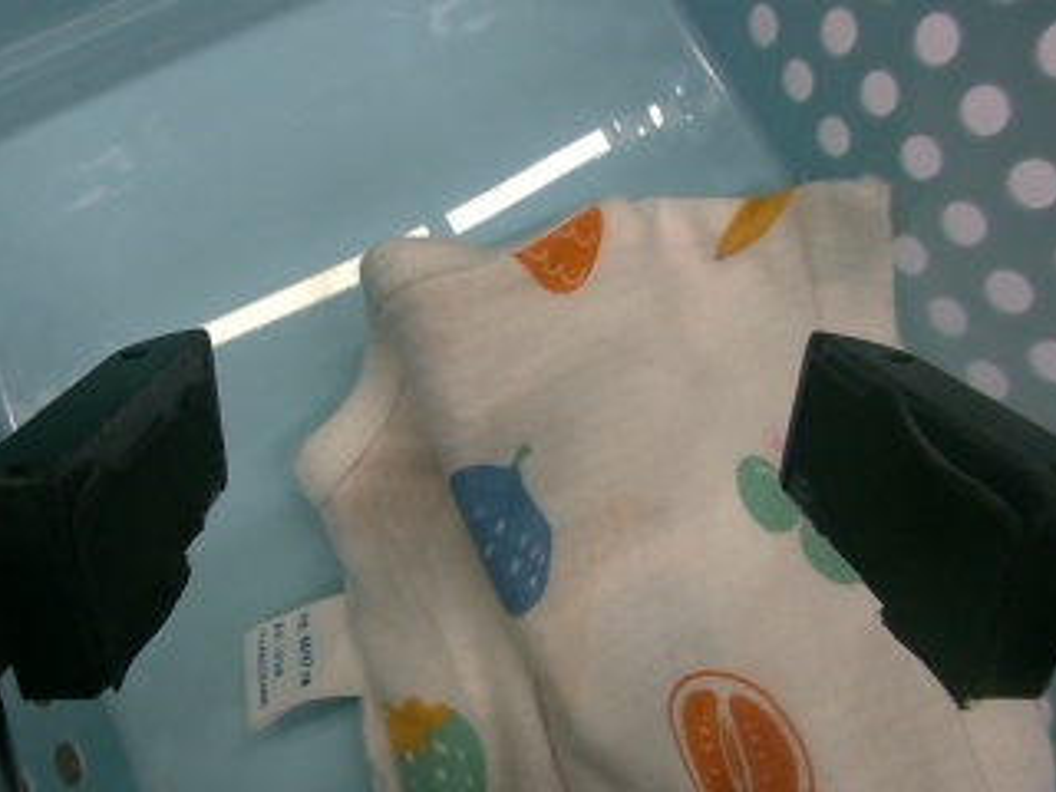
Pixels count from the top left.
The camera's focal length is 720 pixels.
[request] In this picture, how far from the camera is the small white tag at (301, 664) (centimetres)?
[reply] 14.2 cm
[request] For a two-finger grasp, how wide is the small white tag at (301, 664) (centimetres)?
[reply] 2.2 cm
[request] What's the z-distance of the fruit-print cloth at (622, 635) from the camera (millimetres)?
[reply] 137 mm
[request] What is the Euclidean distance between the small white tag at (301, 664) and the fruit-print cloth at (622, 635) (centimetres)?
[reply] 6.3 cm
